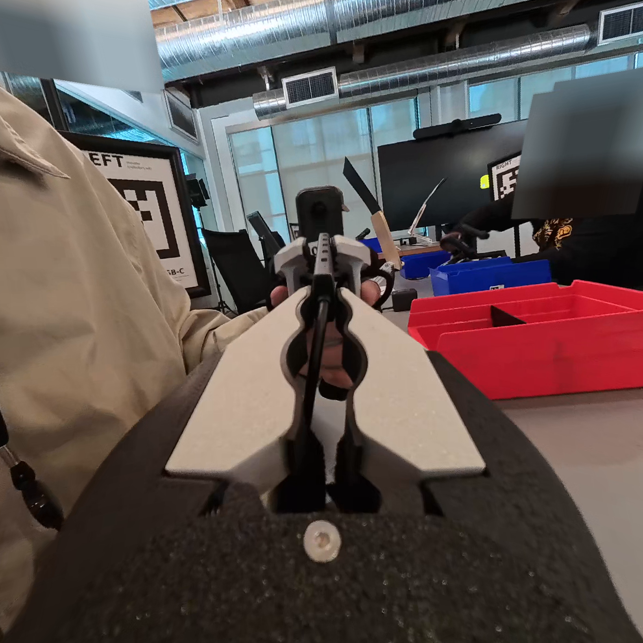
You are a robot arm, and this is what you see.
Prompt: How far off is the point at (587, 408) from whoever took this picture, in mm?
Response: 359 millimetres

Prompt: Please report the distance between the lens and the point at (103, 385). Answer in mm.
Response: 300 millimetres

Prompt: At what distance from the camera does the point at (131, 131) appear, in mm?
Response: 3764 millimetres

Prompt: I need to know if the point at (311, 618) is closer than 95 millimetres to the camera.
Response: yes

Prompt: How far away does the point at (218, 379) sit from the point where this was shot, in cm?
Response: 8.6 centimetres

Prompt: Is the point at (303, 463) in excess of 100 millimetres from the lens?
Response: yes

